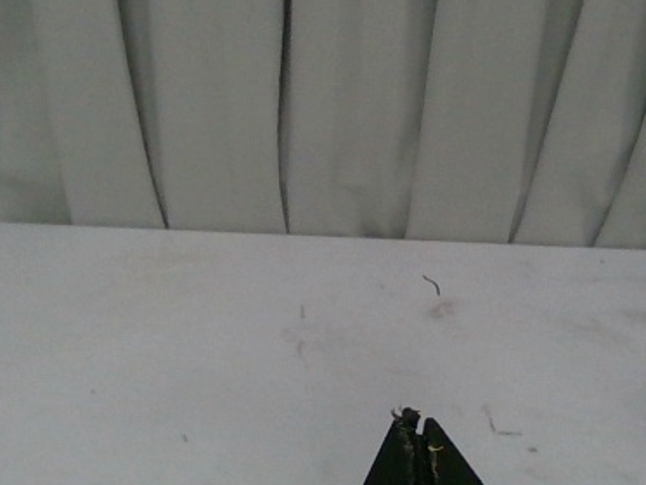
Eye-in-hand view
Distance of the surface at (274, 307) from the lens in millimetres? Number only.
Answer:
591
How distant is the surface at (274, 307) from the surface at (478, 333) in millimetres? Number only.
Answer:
173
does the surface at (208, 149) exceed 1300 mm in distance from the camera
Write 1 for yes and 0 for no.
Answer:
0
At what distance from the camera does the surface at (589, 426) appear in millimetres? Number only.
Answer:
469
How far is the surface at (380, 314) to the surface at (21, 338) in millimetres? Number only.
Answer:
290
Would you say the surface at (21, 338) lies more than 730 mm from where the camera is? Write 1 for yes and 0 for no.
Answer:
0
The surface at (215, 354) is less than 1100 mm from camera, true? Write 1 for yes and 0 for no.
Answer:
1
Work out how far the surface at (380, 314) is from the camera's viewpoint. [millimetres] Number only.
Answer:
586
